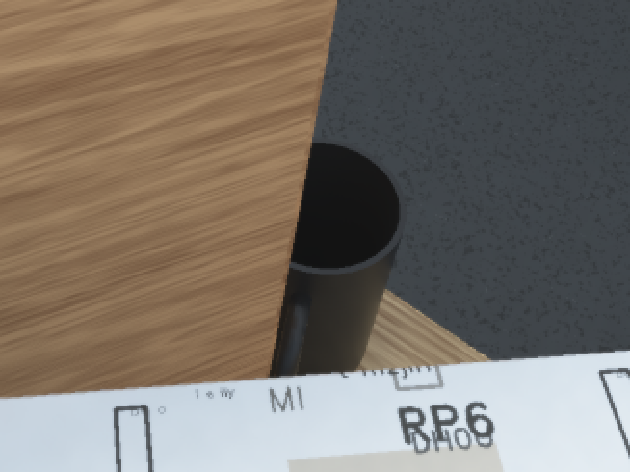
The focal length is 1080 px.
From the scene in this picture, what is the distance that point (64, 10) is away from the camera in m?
0.253

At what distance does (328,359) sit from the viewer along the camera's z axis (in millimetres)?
539

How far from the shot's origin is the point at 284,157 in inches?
13.67

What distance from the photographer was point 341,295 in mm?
490

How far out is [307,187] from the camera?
21.47 inches

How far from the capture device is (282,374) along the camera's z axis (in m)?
0.480

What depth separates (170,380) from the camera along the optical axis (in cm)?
43.4

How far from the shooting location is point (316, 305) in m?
0.494

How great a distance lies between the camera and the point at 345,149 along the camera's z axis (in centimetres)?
51.8
